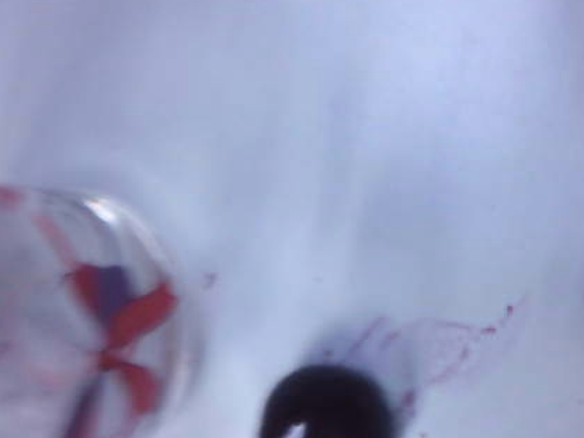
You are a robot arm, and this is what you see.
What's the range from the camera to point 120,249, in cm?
Approximately 14.8 cm.
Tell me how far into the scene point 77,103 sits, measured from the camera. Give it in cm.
Approximately 17.4 cm.
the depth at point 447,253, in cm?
Approximately 14.3 cm.
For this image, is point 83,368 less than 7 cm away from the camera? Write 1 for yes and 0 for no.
0
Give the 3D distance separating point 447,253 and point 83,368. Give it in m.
Approximately 0.079 m.
